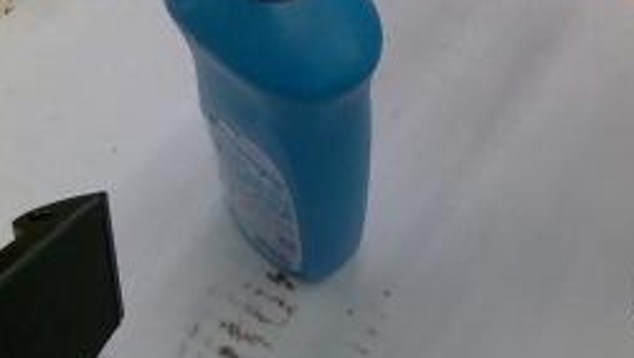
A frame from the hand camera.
Q: If you stretched a string from the point at [232, 204] straight to the blue bottle at pixel [280, 112], how long would it be?
A: I'd say 12.7cm.
Q: Could you figure out which of the blue bottle at pixel [280, 112] and the point at [282, 255] is farther away?
A: The point at [282, 255] is farther.
Q: How far is it from the point at [282, 255] over to the point at [145, 46]?
A: That's roughly 18.5cm.
